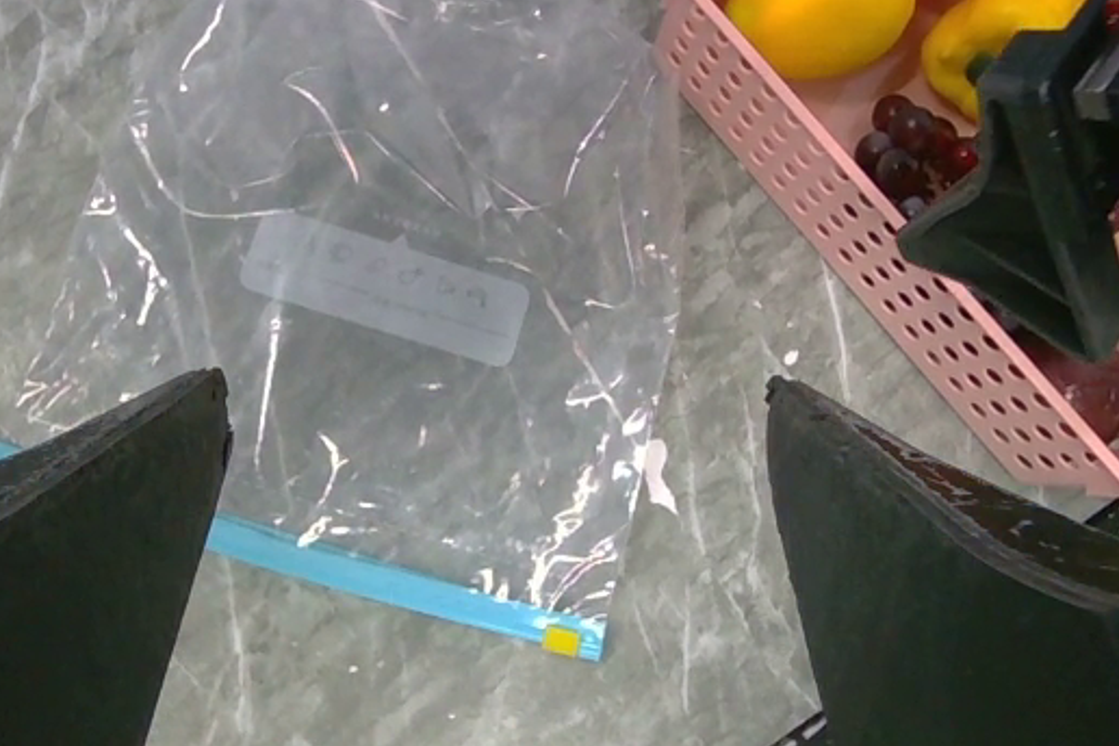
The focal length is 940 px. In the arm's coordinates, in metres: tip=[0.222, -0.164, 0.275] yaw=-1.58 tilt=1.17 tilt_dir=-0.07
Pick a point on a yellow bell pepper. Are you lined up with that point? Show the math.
Yellow bell pepper: pixel (1029, 1)
Where the gripper would land if lowered vertically: (436, 489)
Gap right in the picture ≈ 0.248 m
Gap up in the picture ≈ 0.208 m
Picture right, in the arm's axes = (cos(yaw), sin(yaw)) = (cos(-1.58), sin(-1.58)) = (-0.009, -1.000)
Picture up, in the arm's axes = (-sin(yaw), cos(yaw)) = (1.000, -0.009)
Move = gap right × picture right + gap up × picture up = 0.248 × (-0.009, -1.000) + 0.208 × (1.000, -0.009) = (0.206, -0.250) m
New position = tip + move = (0.222, -0.164) + (0.206, -0.250) = (0.428, -0.414) m
Length of the move = √(0.206² + (-0.250)²) = 0.324 m
Lined up (within 0.02 m)? 0.324 ≥ 0.02, so no
